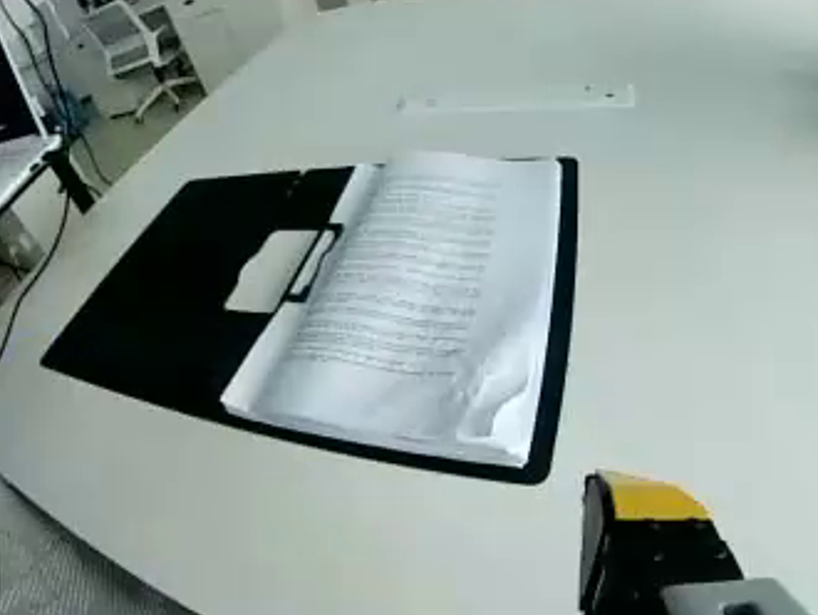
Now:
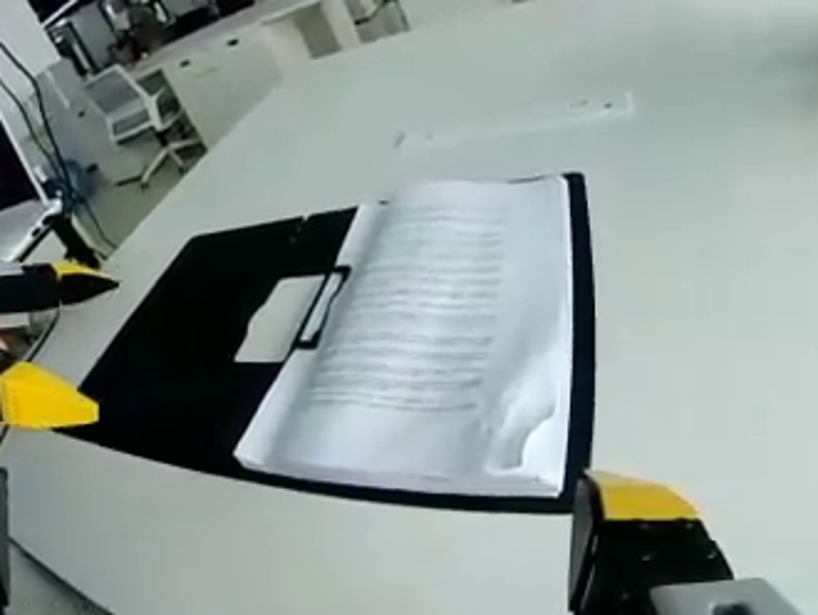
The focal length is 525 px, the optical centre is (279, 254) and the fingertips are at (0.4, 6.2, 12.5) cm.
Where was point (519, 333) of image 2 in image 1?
[500, 307]
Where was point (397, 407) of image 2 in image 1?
[380, 368]
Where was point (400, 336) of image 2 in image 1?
[386, 299]
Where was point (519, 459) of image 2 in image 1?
[489, 429]
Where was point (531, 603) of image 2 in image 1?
[493, 565]
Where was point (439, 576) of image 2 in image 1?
[409, 531]
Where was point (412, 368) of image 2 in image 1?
[396, 331]
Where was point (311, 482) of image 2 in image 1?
[293, 432]
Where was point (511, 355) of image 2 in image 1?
[492, 328]
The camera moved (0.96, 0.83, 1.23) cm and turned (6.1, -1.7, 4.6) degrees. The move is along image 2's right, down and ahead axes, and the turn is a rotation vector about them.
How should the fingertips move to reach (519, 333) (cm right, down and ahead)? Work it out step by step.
Match in image 1: (500, 307)
Lens distortion: too large to triangulate
Estimated depth ~ 31.5 cm
Right of the camera ~ 15.7 cm
Down from the camera ~ 5.2 cm
Offset = (right, down, depth) - fingertips = (15.7, 5.2, 31.5) - (0.4, 6.2, 12.5) = (15.3, -1.0, 19.0) cm
Would closing now pinch that exact spot? no
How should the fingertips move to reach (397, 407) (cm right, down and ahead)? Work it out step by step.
Match in image 1: (380, 368)
Lens distortion: too large to triangulate
Estimated depth ~ 31.5 cm
Right of the camera ~ 7.5 cm
Down from the camera ~ 9.7 cm
Offset = (right, down, depth) - fingertips = (7.5, 9.7, 31.5) - (0.4, 6.2, 12.5) = (7.1, 3.5, 19.0) cm
Would closing now pinch that exact spot? no
